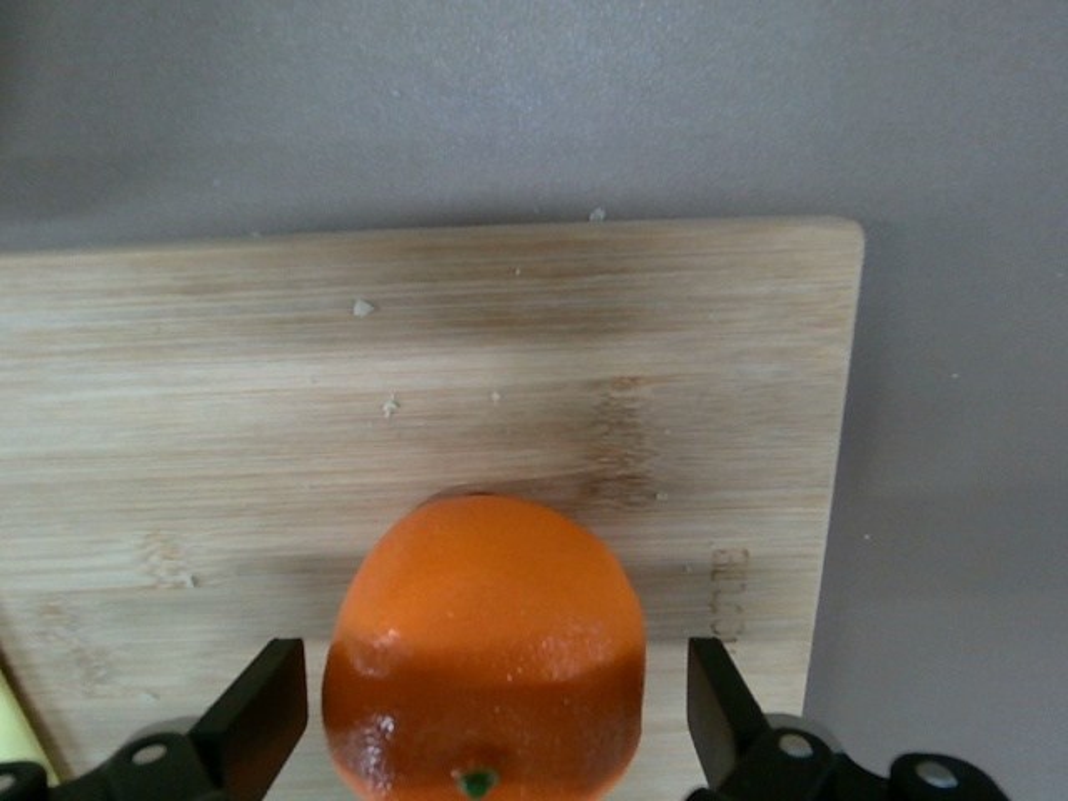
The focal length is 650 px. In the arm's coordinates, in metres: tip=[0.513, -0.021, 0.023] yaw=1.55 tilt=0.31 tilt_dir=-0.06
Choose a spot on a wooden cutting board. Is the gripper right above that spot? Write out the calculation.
Wooden cutting board: at (217, 433)
Spot straight below the gripper: (502, 608)
Gap right in the picture ≈ -0.069 m
Gap up in the picture ≈ 0.055 m
Picture right, in the arm's axes = (cos(yaw), sin(yaw)) = (cos(1.55), sin(1.55)) = (0.021, 1.000)
Picture up, in the arm's axes = (-sin(yaw), cos(yaw)) = (-1.000, 0.021)
Move = gap right × picture right + gap up × picture up = -0.069 × (0.021, 1.000) + 0.055 × (-1.000, 0.021) = (-0.056, -0.068) m
New position = tip + move = (0.513, -0.021) + (-0.056, -0.068) = (0.457, -0.089) m
Length of the move = √((-0.056)² + (-0.068)²) = 0.088 m
Lined up (within 0.02 m)? 0.088 ≥ 0.02, so no
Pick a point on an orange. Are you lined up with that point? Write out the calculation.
Orange: at (488, 658)
Spot straight below the gripper: (502, 608)
Gap right in the picture ≈ 0.002 m
Gap up in the picture ≈ 0.031 m (as if seen from straight overhead; perspective puts the point's pixel below the landing spot)
Picture right, in the arm's axes = (cos(yaw), sin(yaw)) = (cos(1.55), sin(1.55)) = (0.021, 1.000)
Picture up, in the arm's axes = (-sin(yaw), cos(yaw)) = (-1.000, 0.021)
Move = gap right × picture right + gap up × picture up = 0.002 × (0.021, 1.000) + 0.031 × (-1.000, 0.021) = (-0.031, 0.003) m
New position = tip + move = (0.513, -0.021) + (-0.031, 0.003) = (0.482, -0.018) m
Length of the move = √((-0.031)² + 0.003²) = 0.031 m
Lined up (within 0.02 m)? 0.031 ≥ 0.02, so no
